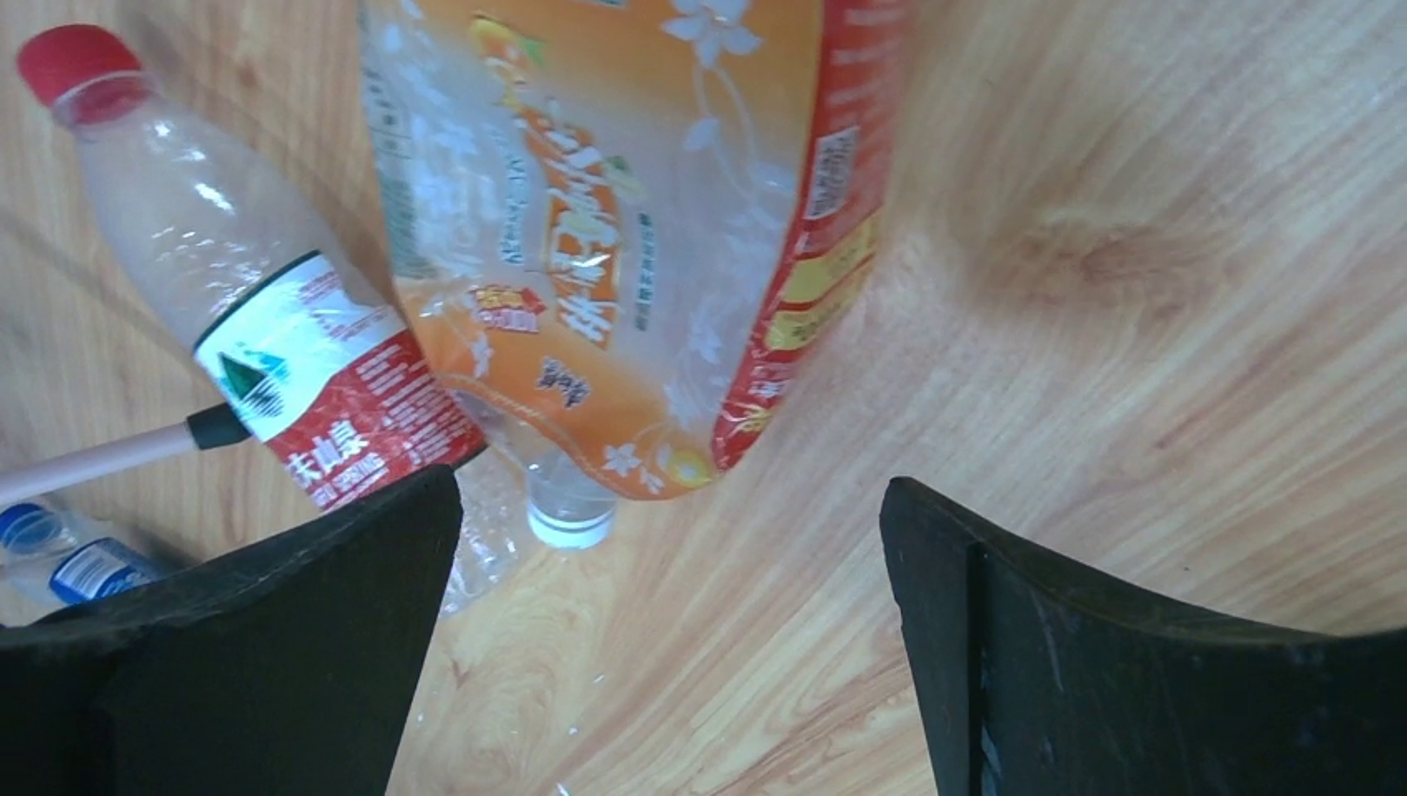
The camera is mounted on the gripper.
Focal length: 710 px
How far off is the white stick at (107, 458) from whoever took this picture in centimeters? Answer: About 30.6 cm.
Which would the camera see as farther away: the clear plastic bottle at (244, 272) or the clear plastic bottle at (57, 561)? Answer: The clear plastic bottle at (57, 561).
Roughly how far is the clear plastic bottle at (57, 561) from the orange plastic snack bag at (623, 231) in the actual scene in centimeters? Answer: About 55.1 cm.
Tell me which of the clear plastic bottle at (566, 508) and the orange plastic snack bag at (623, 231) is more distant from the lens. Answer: The clear plastic bottle.
